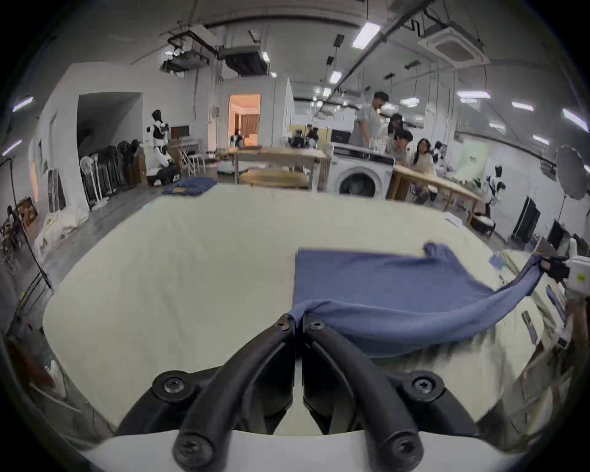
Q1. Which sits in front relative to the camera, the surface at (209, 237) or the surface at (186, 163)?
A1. The surface at (209, 237)

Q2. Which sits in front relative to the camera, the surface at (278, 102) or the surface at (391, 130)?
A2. The surface at (391, 130)

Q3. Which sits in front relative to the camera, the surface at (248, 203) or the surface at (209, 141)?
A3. The surface at (248, 203)

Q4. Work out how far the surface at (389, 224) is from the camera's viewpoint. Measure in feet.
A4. Approximately 2.3 feet

